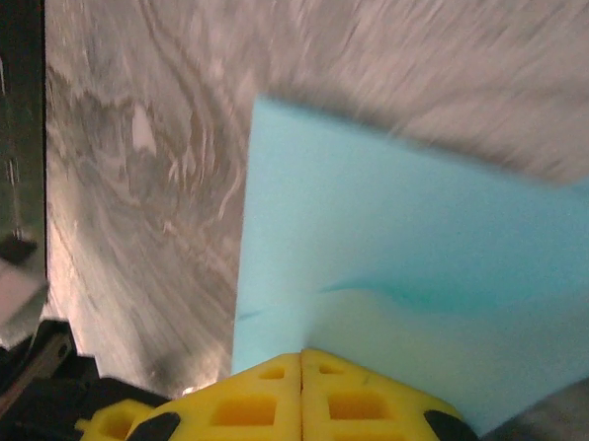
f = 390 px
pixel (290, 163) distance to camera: 9 cm
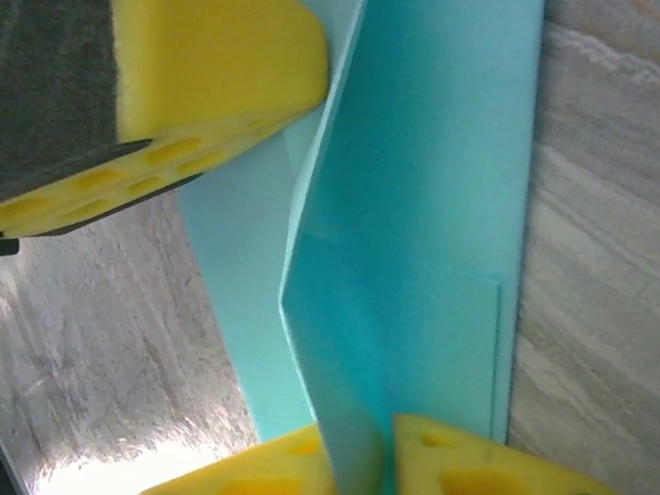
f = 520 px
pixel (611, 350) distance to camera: 7 cm
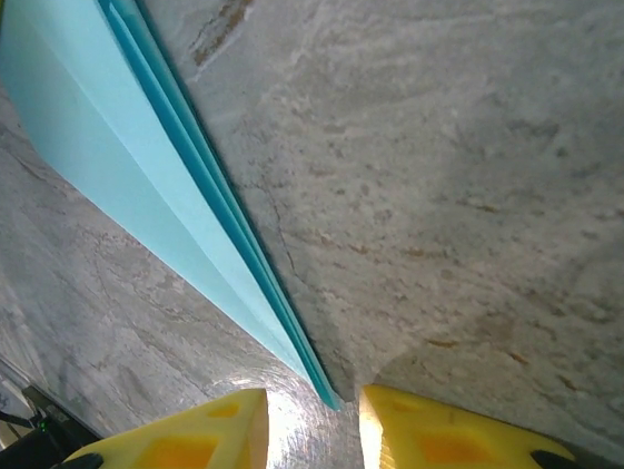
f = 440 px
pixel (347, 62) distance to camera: 6 cm
